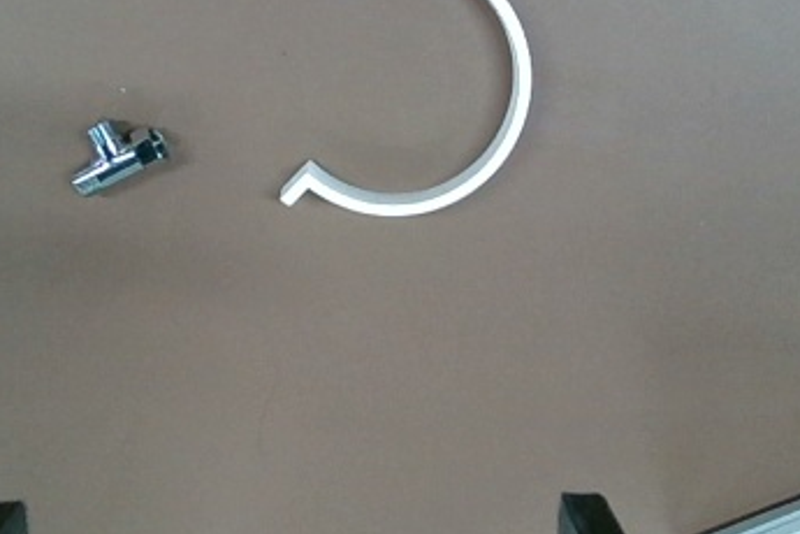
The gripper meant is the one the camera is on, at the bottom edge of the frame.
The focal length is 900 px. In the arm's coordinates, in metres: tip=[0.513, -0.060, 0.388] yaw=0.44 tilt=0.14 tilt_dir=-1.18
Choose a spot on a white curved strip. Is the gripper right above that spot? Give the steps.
White curved strip: at (314, 177)
Spot straight below the gripper: (341, 131)
Gap right in the image ≈ -0.016 m
Gap up in the image ≈ -0.025 m
Image right, in the arm's axes = (cos(yaw), sin(yaw)) = (cos(0.44), sin(0.44)) = (0.905, 0.426)
Image up, in the arm's axes = (-sin(yaw), cos(yaw)) = (-0.426, 0.905)
Move = gap right × image right + gap up × image up = -0.016 × (0.905, 0.426) + (-0.025) × (-0.426, 0.905) = (-0.004, -0.029) m
New position = tip + move = (0.513, -0.060) + (-0.004, -0.029) = (0.509, -0.089) m
Distance to move = √((-0.004)² + (-0.029)²) = 0.029 m
Lined up (within 0.02 m)? 0.029 ≥ 0.02, so no
